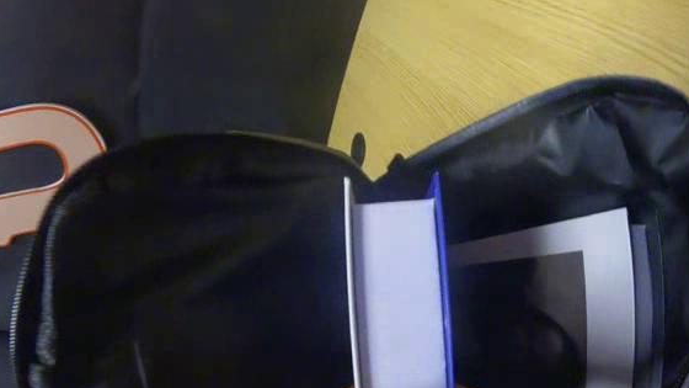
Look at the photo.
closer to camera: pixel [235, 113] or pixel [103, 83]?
pixel [103, 83]

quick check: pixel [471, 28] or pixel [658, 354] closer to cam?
pixel [658, 354]

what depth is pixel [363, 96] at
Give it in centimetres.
56.2

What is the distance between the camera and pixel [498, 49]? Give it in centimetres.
28.2

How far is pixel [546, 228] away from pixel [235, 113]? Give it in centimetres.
51.1

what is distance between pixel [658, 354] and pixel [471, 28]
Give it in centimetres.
31.5

